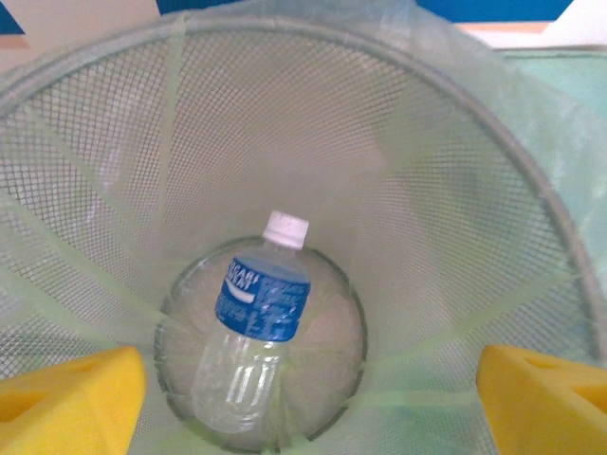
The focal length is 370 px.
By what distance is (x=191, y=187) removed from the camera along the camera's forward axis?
0.245 metres

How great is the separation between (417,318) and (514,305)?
0.094 meters

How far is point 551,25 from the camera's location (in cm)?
41.2

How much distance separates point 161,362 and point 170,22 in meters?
0.312

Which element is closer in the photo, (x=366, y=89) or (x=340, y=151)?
(x=366, y=89)

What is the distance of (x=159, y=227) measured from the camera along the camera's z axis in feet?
0.892

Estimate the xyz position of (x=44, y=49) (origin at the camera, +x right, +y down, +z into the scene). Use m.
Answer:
(-0.250, -0.170, 0.354)

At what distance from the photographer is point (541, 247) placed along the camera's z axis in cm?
15.4

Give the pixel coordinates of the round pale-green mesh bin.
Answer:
(446, 191)

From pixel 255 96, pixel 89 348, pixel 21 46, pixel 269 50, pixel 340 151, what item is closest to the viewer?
pixel 269 50

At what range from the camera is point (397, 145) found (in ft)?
0.632

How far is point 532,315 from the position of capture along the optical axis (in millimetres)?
156

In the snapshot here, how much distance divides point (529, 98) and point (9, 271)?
9.25 inches

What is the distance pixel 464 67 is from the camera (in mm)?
152

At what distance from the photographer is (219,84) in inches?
7.42

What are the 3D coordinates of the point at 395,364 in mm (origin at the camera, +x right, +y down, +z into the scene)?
(71, 107, 288)

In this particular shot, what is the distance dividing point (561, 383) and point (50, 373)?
10.1cm

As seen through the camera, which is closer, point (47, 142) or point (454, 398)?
point (47, 142)
